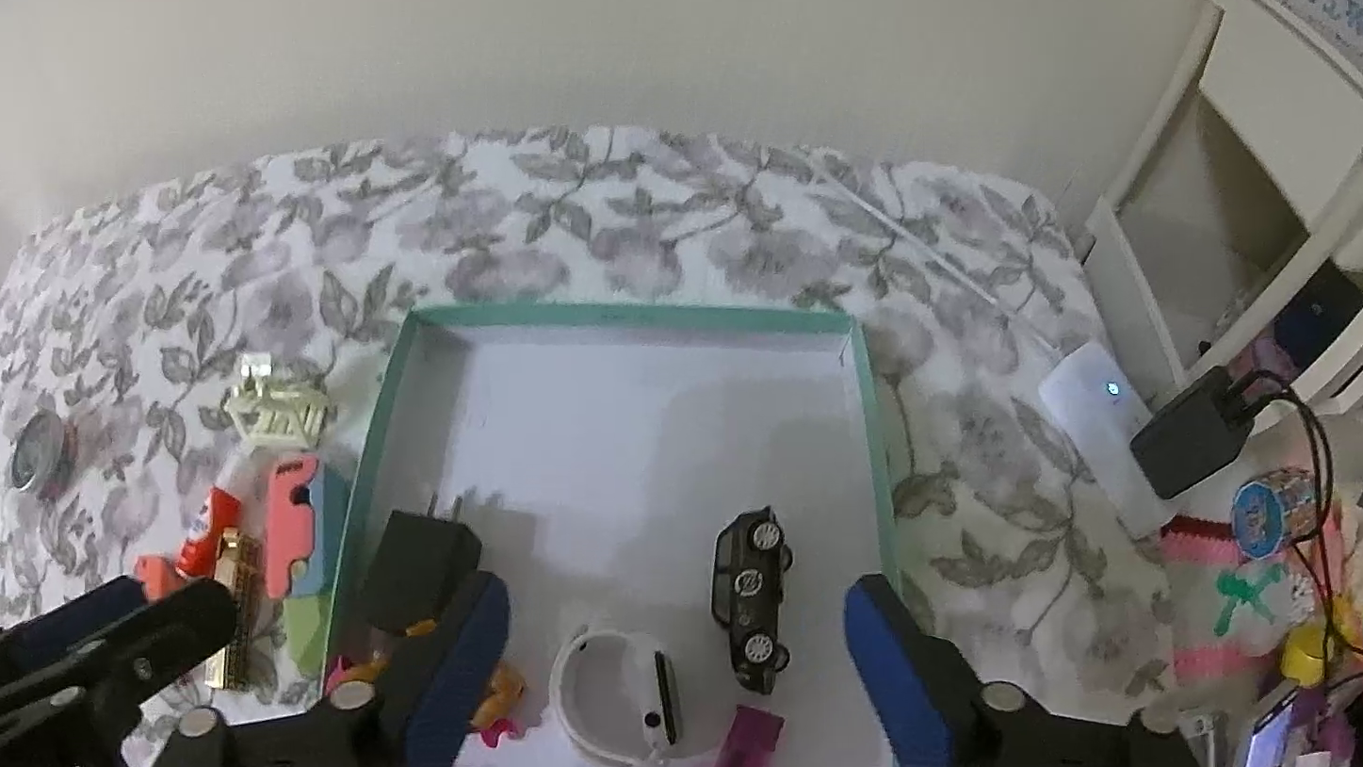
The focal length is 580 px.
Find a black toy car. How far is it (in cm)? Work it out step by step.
Position in the image: (754, 600)
Endpoints: (710, 600), (782, 602)
Apparent size = √((782 − 710)² + (602 − 600)²) = 72 px
Actual size ≈ 2.8 cm
Depth = focal length × actual size / apparent size = 580 × 2.8 / 72 = 22.6 cm
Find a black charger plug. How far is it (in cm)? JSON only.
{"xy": [422, 563], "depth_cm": 21.6}
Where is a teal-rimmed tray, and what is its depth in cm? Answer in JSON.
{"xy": [884, 515], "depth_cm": 23.6}
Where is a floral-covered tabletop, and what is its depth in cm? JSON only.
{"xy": [992, 563], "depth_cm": 25.0}
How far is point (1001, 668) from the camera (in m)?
0.225
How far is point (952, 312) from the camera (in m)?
0.322
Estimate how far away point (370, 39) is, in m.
0.335
